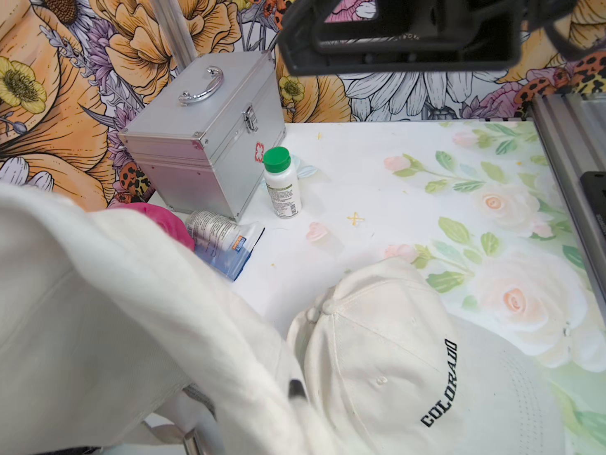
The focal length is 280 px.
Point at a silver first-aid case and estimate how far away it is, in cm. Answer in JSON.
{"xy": [200, 136], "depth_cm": 37.1}
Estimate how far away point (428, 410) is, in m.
0.239
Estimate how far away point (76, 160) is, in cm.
45.2
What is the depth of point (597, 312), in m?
0.313
